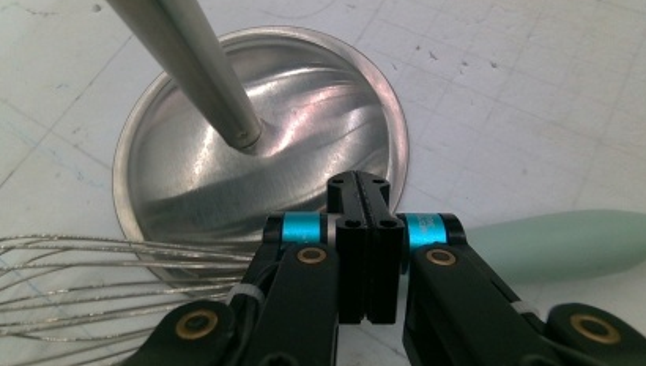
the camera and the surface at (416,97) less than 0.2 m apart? yes
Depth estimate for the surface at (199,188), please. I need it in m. approximately 0.163 m
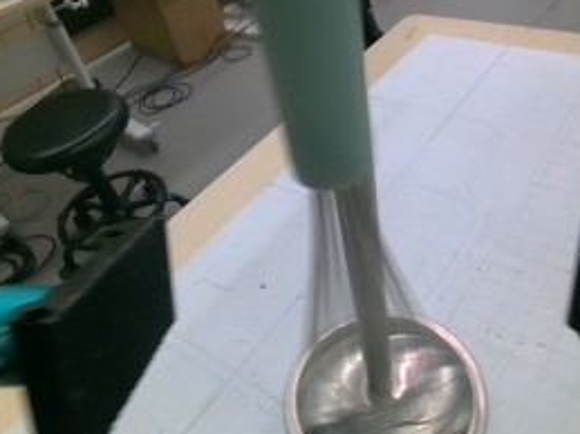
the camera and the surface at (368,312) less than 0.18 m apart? no
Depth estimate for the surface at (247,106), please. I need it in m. approximately 1.929 m
